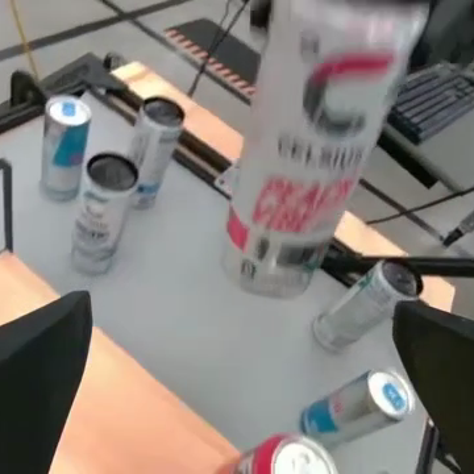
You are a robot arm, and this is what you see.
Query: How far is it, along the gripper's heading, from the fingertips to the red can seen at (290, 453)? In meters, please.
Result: 0.141
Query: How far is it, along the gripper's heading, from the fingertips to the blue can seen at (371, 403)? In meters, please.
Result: 0.233
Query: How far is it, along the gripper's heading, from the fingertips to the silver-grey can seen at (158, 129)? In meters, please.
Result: 0.433
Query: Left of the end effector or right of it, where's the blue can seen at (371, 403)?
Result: right
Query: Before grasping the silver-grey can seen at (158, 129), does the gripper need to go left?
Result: Yes
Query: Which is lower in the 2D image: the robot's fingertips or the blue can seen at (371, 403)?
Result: The blue can seen at (371, 403)
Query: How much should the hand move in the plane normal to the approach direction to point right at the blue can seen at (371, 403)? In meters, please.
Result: right by 0.153 and down by 0.230
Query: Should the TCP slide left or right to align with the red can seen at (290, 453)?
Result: right
